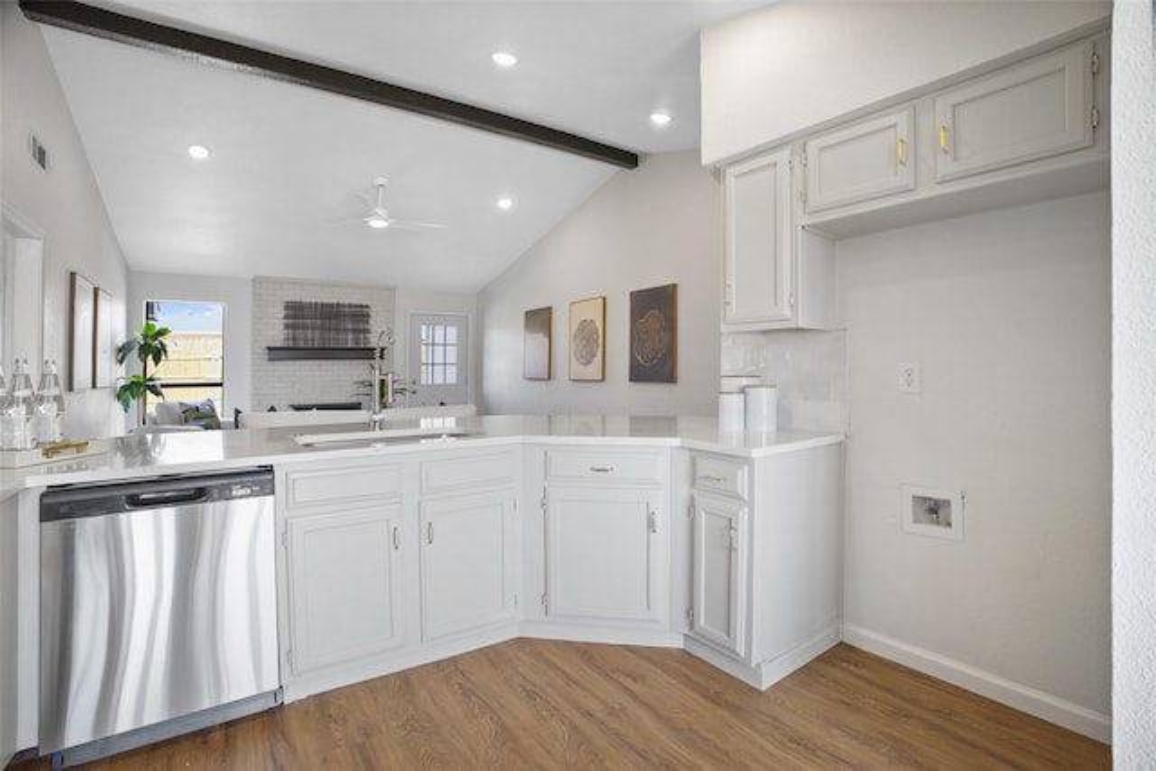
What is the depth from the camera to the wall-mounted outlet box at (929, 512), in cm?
243.4
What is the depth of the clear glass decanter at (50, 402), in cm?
213.5
